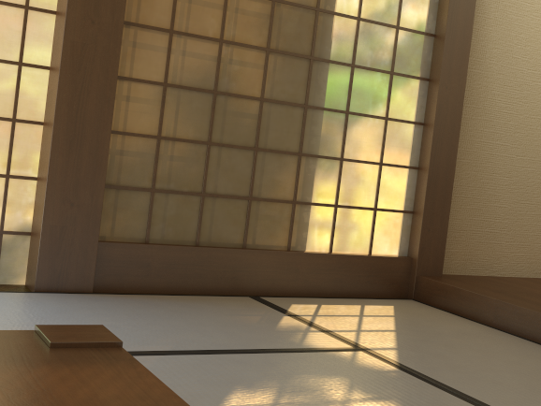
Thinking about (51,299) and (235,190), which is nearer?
(51,299)

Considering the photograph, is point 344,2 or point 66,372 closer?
point 66,372

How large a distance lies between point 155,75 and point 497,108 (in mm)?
2101

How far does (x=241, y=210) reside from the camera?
4.15 metres

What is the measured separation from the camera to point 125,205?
153 inches

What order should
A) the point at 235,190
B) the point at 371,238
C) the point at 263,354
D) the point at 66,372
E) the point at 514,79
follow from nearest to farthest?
1. the point at 66,372
2. the point at 263,354
3. the point at 235,190
4. the point at 371,238
5. the point at 514,79

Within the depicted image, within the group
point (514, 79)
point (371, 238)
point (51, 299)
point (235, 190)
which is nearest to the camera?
point (51, 299)

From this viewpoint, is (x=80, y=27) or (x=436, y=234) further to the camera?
(x=436, y=234)

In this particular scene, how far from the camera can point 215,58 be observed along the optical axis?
4001mm

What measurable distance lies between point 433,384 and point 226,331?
87 centimetres

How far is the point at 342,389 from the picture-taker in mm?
2644

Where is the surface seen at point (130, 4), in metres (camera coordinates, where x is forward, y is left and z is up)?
(3.78, 0.64, 0.91)

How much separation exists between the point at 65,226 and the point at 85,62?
722 mm

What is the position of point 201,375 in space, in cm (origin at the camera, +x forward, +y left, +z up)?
(263, 21, -54)

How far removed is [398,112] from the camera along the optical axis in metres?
4.52

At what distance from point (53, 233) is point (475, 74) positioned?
253cm

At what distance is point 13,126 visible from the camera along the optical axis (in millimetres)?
3717

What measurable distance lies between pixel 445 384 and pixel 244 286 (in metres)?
1.51

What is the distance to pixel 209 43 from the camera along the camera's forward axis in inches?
157

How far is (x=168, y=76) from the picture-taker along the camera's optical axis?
3.90 m

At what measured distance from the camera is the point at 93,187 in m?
3.71

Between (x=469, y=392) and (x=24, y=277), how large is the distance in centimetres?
208

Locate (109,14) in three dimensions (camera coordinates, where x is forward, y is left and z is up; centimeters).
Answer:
(365, 71, 83)
